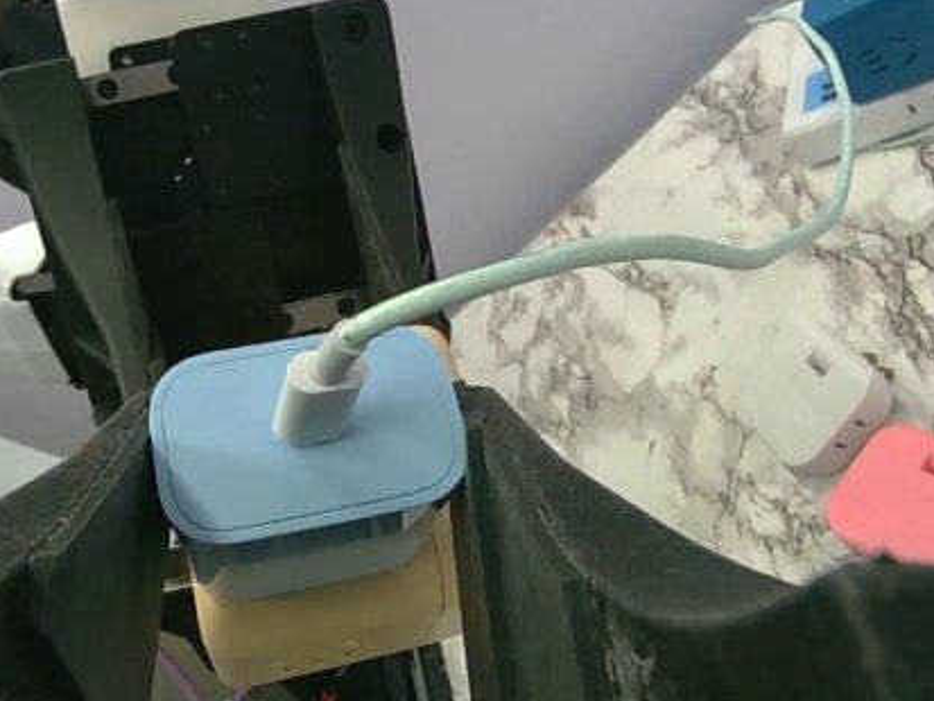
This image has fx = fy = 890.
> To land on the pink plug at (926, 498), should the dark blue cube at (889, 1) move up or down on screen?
down
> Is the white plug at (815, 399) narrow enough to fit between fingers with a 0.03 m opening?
no
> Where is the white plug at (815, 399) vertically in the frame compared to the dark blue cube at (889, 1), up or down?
down
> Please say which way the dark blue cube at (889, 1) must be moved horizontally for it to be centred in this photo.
left
